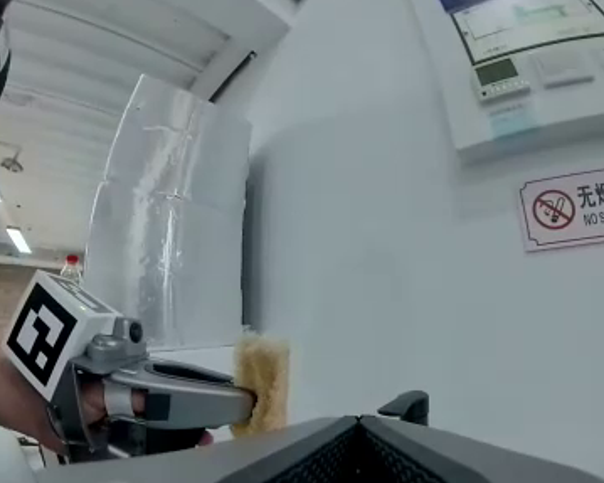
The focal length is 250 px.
Input: I'm wondering how far the sponge at (264, 377) is from the spot at pixel (478, 78).
Output: That's roughly 53.1 cm.
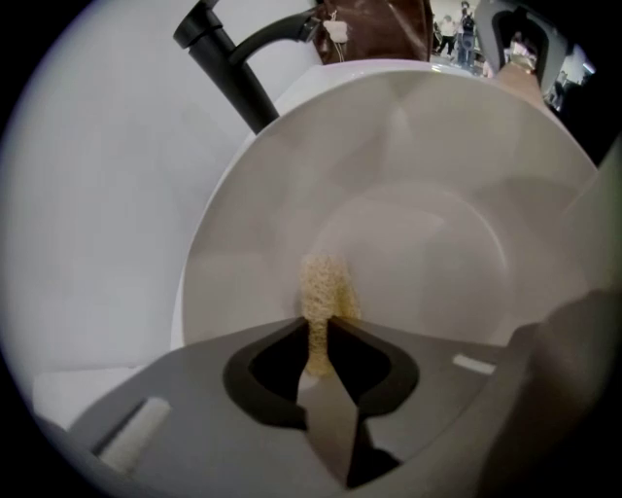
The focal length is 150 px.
Input: I'm wondering how far the spot at pixel (299, 330) is from the small yellow sponge at (320, 287).
Output: That's roughly 3.3 cm.
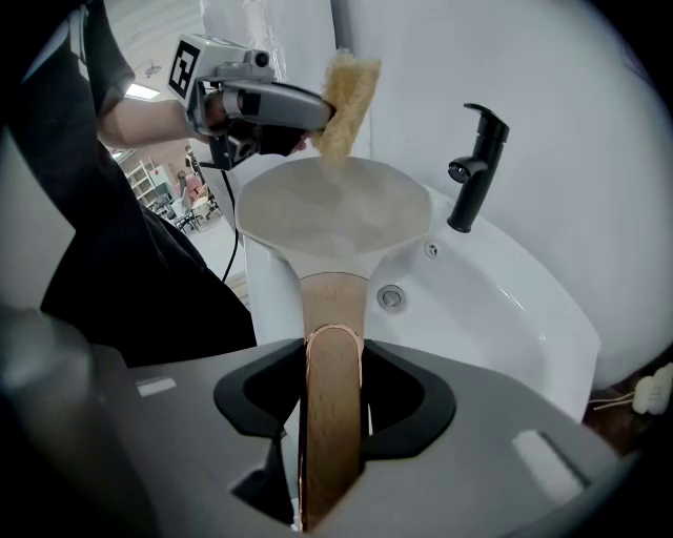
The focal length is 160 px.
Input: I'm wondering how far the drain at (389, 297) is from the spot at pixel (362, 352).
Output: That's roughly 20.9 cm.
